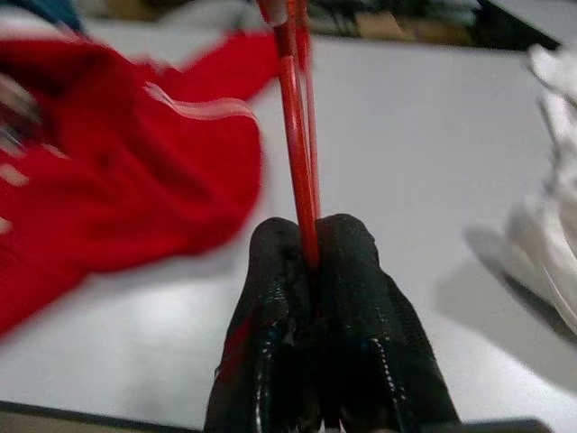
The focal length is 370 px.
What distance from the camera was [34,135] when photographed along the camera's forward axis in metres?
0.336

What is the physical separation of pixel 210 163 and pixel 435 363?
27.9 cm

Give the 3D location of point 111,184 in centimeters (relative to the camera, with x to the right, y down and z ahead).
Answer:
(-13.9, -2.1, 28.3)

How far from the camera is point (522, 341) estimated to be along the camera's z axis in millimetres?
253

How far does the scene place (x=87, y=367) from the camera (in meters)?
0.195

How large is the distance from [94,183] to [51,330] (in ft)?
0.380

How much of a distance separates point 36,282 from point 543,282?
0.334 metres

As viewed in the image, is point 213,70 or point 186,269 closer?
point 186,269

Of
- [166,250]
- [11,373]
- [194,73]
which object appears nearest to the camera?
[11,373]

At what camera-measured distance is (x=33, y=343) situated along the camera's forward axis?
0.652 feet

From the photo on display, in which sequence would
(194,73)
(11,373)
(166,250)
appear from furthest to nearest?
(194,73) → (166,250) → (11,373)

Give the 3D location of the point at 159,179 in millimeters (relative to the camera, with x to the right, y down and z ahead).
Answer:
(-104, -26, 290)

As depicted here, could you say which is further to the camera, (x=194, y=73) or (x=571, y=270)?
(x=194, y=73)

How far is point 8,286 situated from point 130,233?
78mm

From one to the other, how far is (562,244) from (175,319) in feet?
0.819

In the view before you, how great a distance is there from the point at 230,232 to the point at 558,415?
0.242 m

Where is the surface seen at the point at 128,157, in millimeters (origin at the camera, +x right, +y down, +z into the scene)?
(-132, -45, 298)

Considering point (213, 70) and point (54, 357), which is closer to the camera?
point (54, 357)

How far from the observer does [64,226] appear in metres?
0.260

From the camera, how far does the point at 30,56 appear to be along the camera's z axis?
1.102ft

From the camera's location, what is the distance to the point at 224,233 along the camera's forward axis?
0.276 metres

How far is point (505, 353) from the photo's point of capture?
0.246 metres

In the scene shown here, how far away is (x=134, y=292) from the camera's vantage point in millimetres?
231
